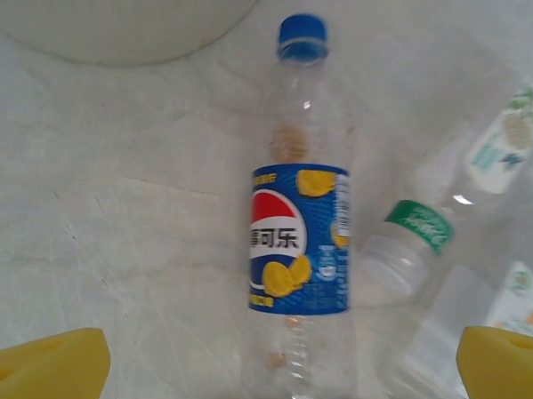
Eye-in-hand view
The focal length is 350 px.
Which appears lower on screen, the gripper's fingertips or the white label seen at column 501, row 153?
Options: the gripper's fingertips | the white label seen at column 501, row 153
the gripper's fingertips
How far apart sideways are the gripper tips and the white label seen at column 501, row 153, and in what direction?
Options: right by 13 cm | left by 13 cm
right by 13 cm
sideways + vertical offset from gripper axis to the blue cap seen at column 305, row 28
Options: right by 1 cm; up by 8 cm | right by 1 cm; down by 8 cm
right by 1 cm; up by 8 cm
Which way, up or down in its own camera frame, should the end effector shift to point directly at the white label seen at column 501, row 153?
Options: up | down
up
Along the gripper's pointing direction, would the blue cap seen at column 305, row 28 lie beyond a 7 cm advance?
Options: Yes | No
Yes
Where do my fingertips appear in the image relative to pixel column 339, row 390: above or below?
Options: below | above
above
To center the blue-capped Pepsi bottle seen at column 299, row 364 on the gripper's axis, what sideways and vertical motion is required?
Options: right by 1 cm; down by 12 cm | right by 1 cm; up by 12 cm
right by 1 cm; down by 12 cm
